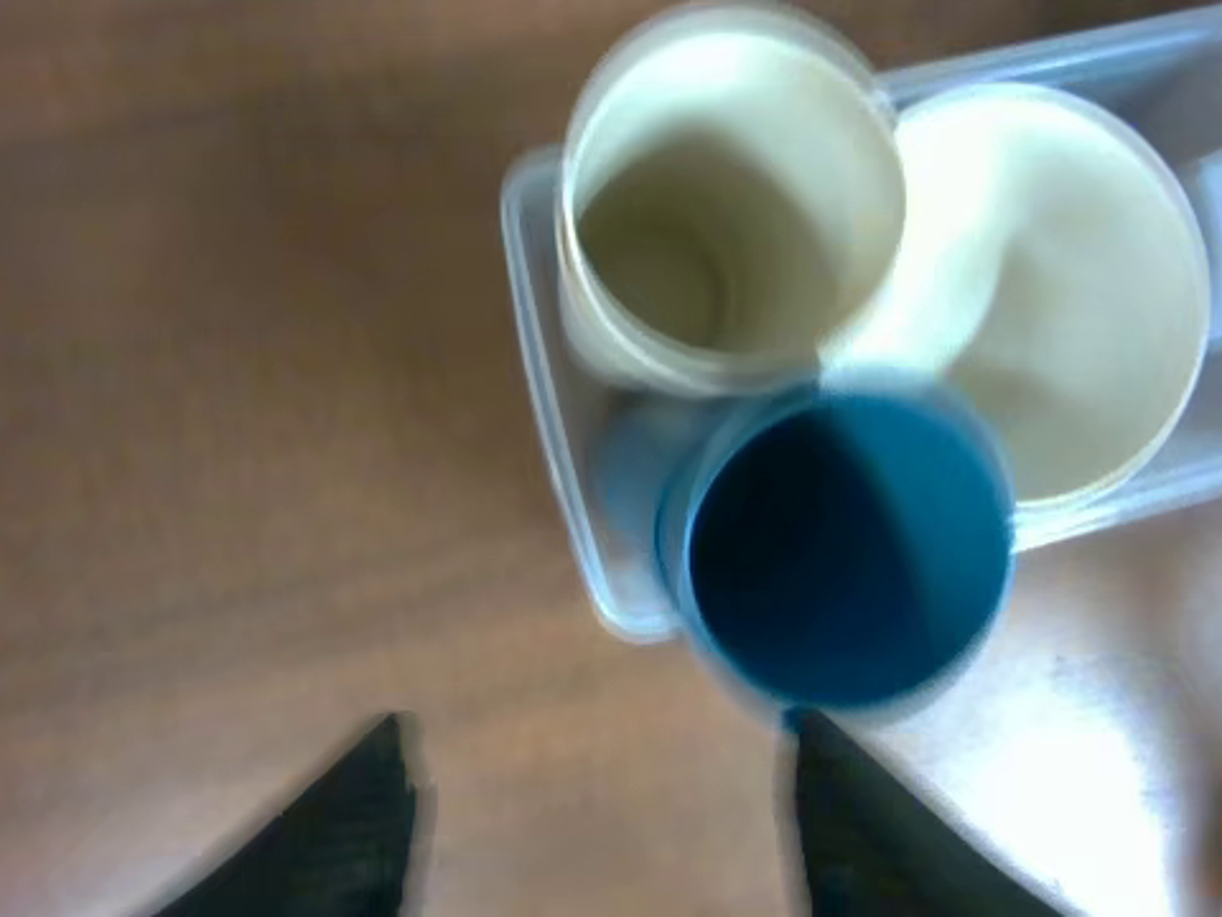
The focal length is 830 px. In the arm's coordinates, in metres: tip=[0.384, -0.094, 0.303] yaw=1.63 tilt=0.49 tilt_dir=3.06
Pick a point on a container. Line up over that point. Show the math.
Container: pixel (1177, 67)
Spot straight below the gripper: (560, 545)
Gap right in the picture ≈ 0.251 m
Gap up in the picture ≈ 0.207 m
Picture right, in the arm's axes = (cos(yaw), sin(yaw)) = (cos(1.63), sin(1.63)) = (-0.059, 0.998)
Picture up, in the arm's axes = (-sin(yaw), cos(yaw)) = (-0.998, -0.059)
Move = gap right × picture right + gap up × picture up = 0.251 × (-0.059, 0.998) + 0.207 × (-0.998, -0.059) = (-0.221, 0.238) m
New position = tip + move = (0.384, -0.094) + (-0.221, 0.238) = (0.163, 0.144) m
Distance to move = √((-0.221)² + 0.238²) = 0.325 m
Already lined up (within 0.02 m)? 0.325 ≥ 0.02, so no
